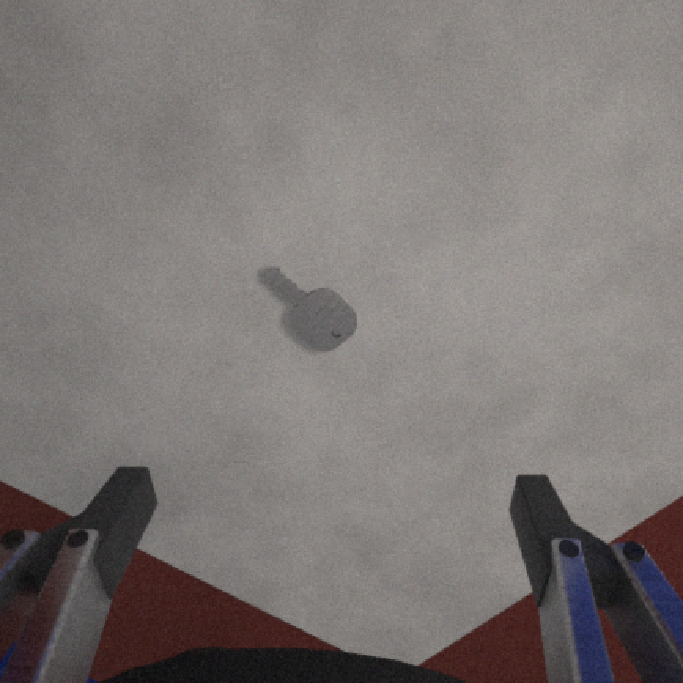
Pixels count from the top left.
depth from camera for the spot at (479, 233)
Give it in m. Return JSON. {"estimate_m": 0.201}
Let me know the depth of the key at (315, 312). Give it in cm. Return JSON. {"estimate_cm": 22.0}
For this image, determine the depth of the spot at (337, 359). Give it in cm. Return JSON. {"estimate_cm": 23.3}
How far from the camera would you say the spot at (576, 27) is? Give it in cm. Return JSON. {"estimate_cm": 16.7}
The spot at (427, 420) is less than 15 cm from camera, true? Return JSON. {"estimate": false}
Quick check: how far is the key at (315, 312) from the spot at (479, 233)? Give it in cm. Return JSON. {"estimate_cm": 7.3}
